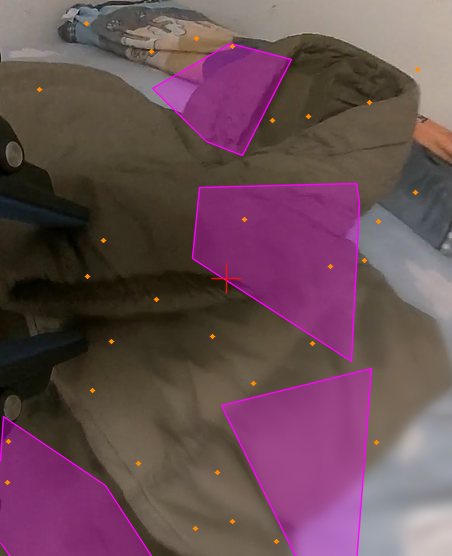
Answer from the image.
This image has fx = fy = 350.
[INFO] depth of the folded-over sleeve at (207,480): 4.0 in
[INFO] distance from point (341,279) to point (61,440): 6.6 in
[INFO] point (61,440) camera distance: 4.2 in
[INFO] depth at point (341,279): 7.7 in
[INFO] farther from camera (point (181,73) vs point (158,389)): point (181,73)
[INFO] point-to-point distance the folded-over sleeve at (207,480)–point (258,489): 0.8 in
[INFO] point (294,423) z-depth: 4.8 in
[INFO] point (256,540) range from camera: 3.7 in
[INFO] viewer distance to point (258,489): 4.1 in
